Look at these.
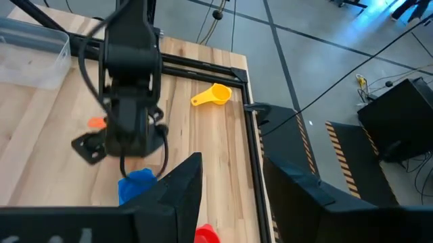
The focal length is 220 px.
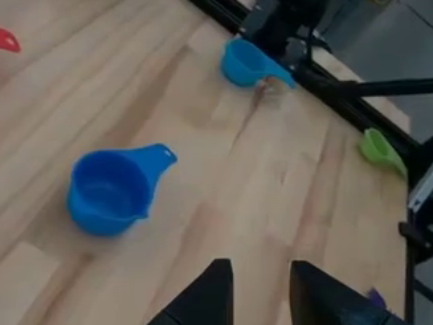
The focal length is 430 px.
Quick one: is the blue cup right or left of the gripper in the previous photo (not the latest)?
Left

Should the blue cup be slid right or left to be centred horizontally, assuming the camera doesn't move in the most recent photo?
Right

